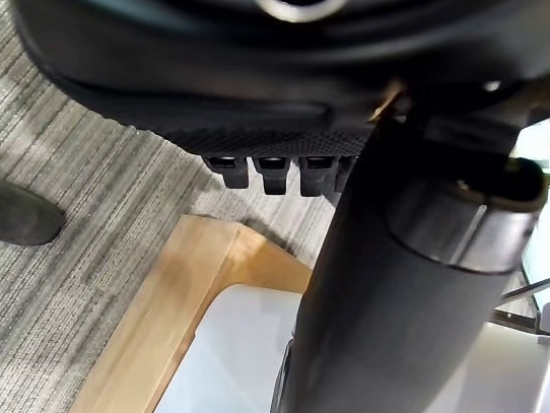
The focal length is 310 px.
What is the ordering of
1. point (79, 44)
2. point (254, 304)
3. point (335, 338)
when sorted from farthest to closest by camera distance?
1. point (254, 304)
2. point (335, 338)
3. point (79, 44)

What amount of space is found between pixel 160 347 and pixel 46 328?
0.17m

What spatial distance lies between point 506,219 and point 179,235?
506 mm

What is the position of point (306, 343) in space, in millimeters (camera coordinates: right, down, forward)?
(9, 39, 87)

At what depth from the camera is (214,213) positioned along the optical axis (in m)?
0.55

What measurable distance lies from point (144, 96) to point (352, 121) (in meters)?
0.04

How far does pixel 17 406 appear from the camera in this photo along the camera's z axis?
16.90 inches

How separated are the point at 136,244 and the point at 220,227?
0.461ft

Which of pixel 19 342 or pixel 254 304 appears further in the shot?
pixel 19 342

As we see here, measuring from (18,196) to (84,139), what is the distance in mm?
110

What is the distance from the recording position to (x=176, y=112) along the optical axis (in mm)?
66

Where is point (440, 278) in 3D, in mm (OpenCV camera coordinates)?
(34, 15, 61)

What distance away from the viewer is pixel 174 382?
35.1 cm

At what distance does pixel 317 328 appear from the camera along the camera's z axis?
0.08m

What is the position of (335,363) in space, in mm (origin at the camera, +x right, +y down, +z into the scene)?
(16, 42, 80)

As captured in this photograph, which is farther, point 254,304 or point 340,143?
point 254,304

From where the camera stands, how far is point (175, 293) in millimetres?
441

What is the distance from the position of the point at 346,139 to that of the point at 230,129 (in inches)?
1.18

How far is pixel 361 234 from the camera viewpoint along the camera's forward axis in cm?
6.8

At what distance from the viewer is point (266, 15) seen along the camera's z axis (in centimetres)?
4.8

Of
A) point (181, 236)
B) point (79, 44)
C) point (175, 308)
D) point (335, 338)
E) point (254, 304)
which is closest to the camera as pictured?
point (79, 44)

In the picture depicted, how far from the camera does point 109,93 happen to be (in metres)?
0.06
